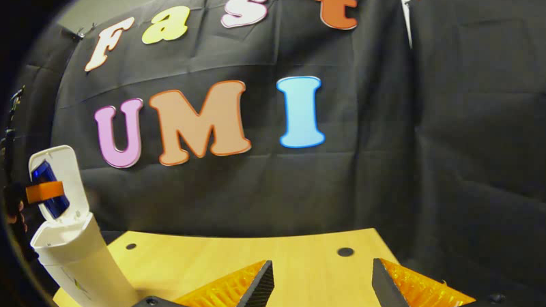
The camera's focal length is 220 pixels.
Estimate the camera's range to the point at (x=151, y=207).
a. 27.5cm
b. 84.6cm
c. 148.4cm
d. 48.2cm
b. 84.6cm
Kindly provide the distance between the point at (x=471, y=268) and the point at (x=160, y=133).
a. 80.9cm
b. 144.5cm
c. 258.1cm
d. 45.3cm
b. 144.5cm
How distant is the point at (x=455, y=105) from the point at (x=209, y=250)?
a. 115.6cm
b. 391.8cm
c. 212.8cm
a. 115.6cm
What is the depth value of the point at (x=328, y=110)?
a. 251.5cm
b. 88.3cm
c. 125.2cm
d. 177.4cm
b. 88.3cm
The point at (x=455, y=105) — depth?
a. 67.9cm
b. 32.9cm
a. 67.9cm
